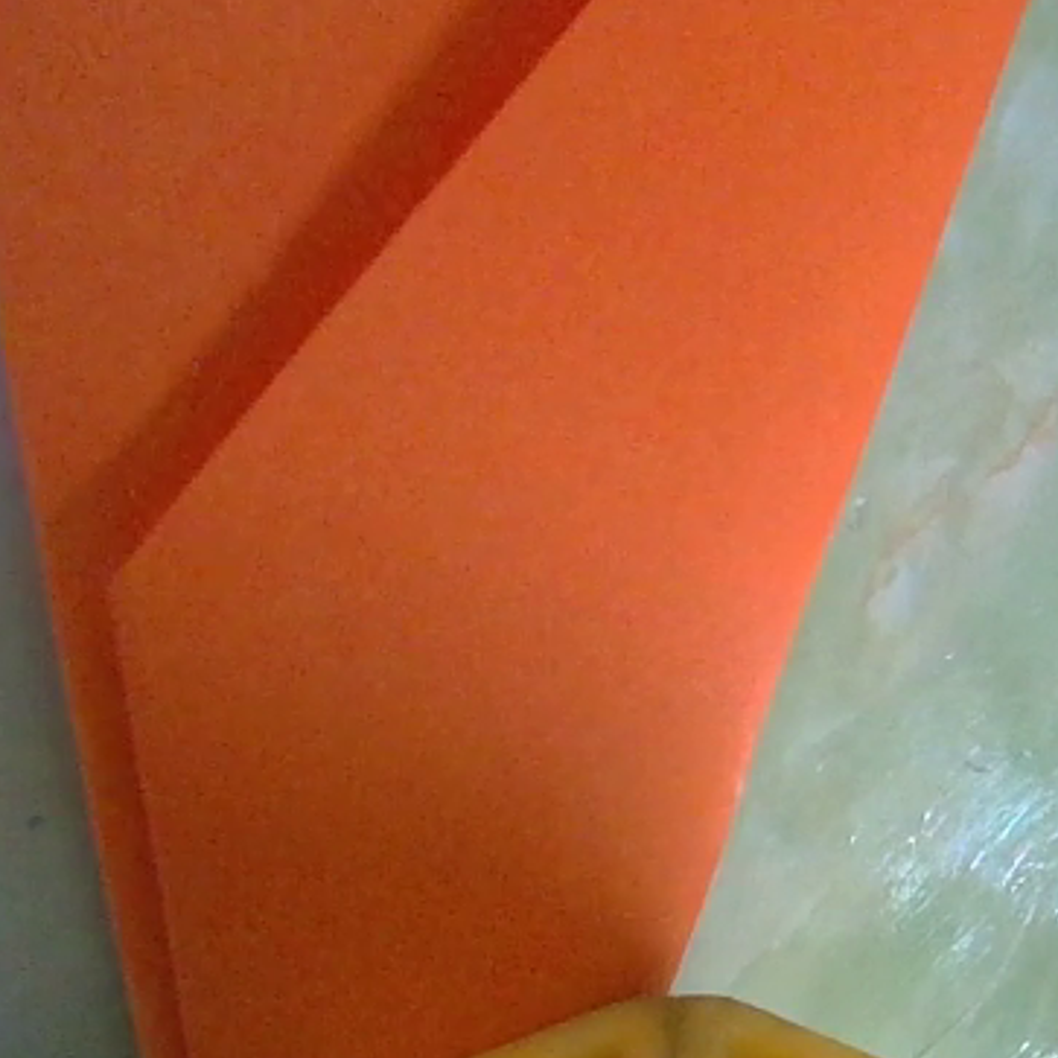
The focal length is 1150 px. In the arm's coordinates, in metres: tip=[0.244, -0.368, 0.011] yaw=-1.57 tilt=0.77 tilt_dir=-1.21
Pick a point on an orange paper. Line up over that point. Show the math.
Orange paper: pixel (456, 514)
Going straight down, the gripper lands at: (672, 986)
Error right in the picture ≈ -0.022 m
Error up in the picture ≈ 0.043 m
Picture right, in the arm's axes = (cos(yaw), sin(yaw)) = (cos(-1.57), sin(-1.57)) = (0.001, -1.000)
Picture up, in the arm's axes = (-sin(yaw), cos(yaw)) = (1.000, 0.001)
Move = error right × picture right + error up × picture up = -0.022 × (0.001, -1.000) + 0.043 × (1.000, 0.001) = (0.043, 0.022) m
New position = tip + move = (0.244, -0.368) + (0.043, 0.022) = (0.287, -0.346) m
Length of the move = √(0.043² + 0.022²) = 0.048 m
Lined up before moving (within 0.02 m)? 0.048 ≥ 0.02, so no
